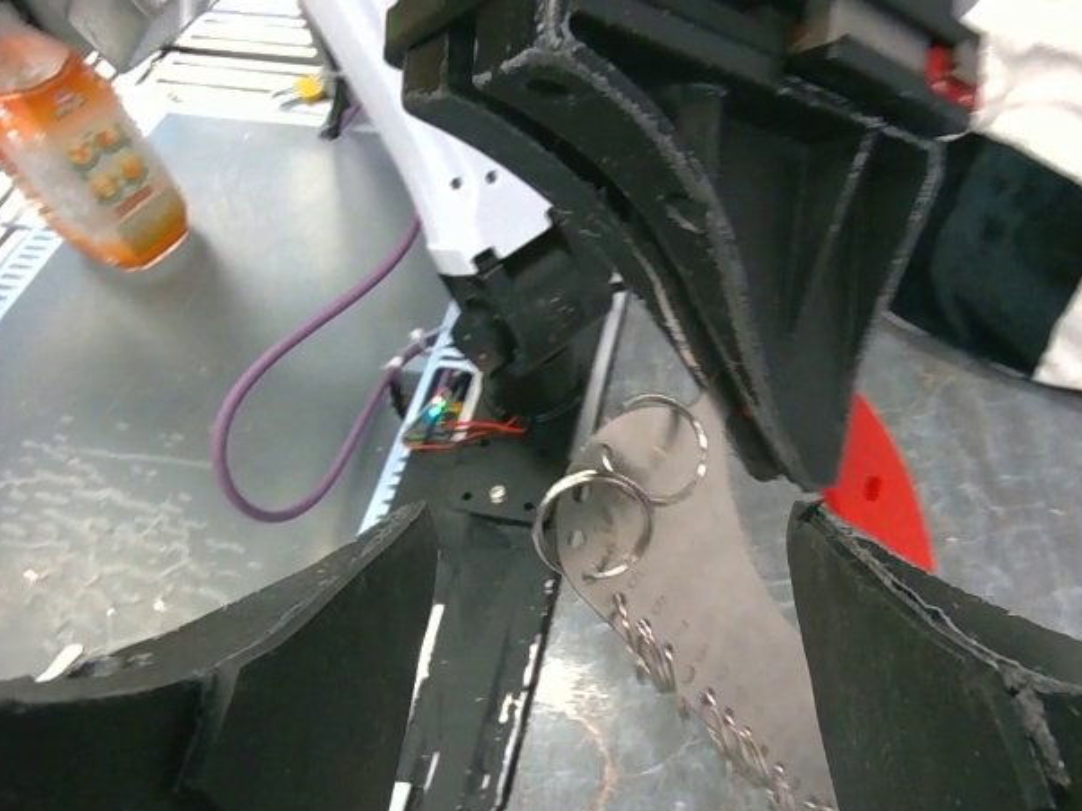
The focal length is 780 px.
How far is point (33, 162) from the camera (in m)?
0.509
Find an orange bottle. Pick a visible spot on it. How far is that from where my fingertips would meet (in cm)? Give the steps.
Where the fingertips would meet: at (610, 520), depth ≈ 15.0 cm
Orange bottle: at (38, 108), depth ≈ 49.0 cm
Ahead = object depth - fingertip depth = 49.0 - 15.0 = 34.0 cm
Right of the fingertips ≈ -36.8 cm
Down from the fingertips ≈ -22.4 cm
Straight-line distance = √(ahead² + right² + down²) = √(34.0² + (-36.8)² + (-22.4)²) = 54.9 cm
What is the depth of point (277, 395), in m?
0.542
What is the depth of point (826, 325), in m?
0.172
